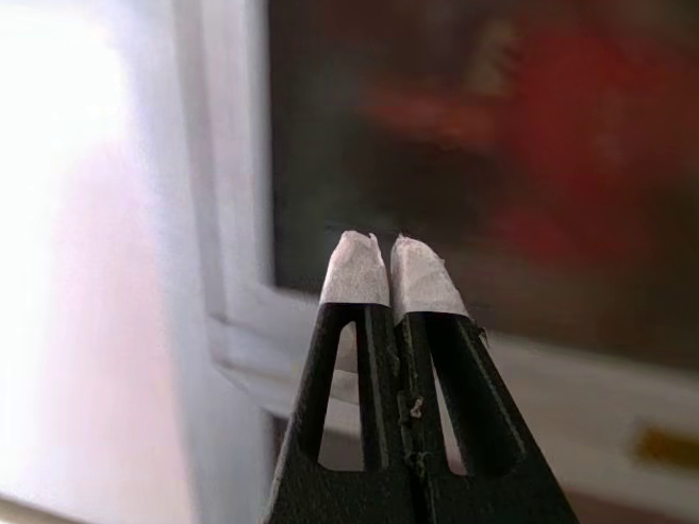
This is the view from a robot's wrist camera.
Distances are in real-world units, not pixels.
Judging from the image, how far is the point at <186, 282> from the point at <248, 200>? Answer in a sentence. Answer: The segment joining the point at <186, 282> and the point at <248, 200> has a length of 88 mm.
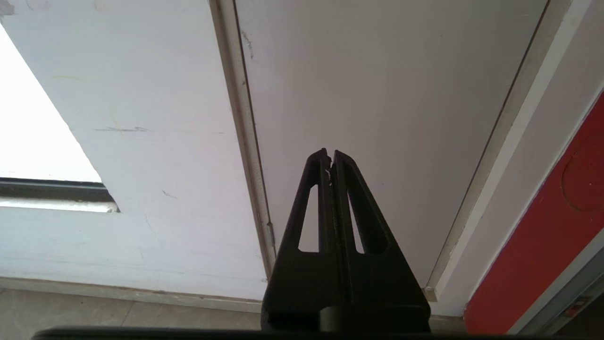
Judging from the image, how far is the point at <43, 63> from the point at <548, 34>? Answer in a sentence. Answer: The segment joining the point at <43, 63> and the point at <548, 34> has a length of 895 mm.
